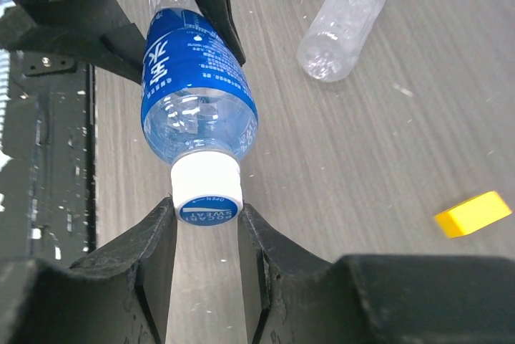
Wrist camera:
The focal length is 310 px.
Would the centre of the photo get closer to the yellow block at pixel column 484, row 209 if the yellow block at pixel column 484, row 209 were nudged slightly leftward?
(A) no
(B) yes
Answer:
(B)
If someone named the wrong side of the yellow block at pixel column 484, row 209 for the bottle at pixel column 197, row 112 from the camera's view, which side would a correction say: right or left?
(A) left
(B) right
Answer:
(A)
